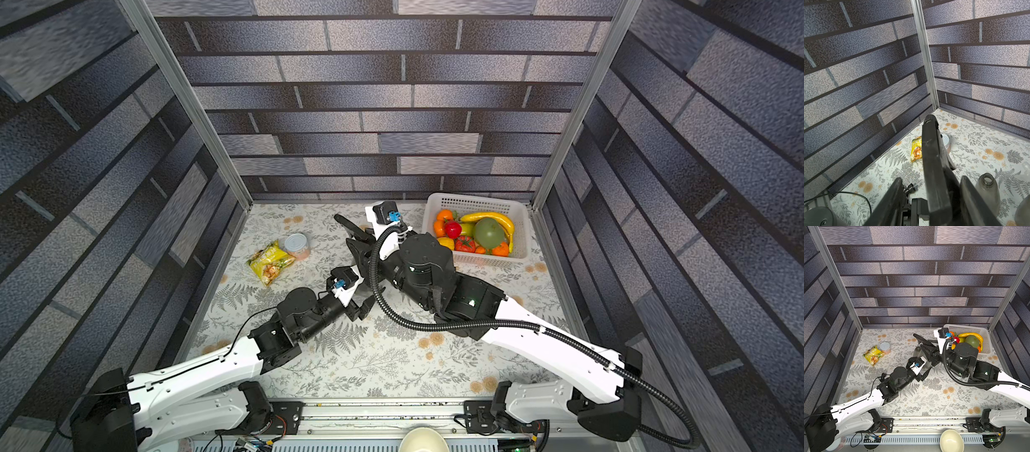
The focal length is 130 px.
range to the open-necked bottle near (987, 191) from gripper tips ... 33.5 centimeters
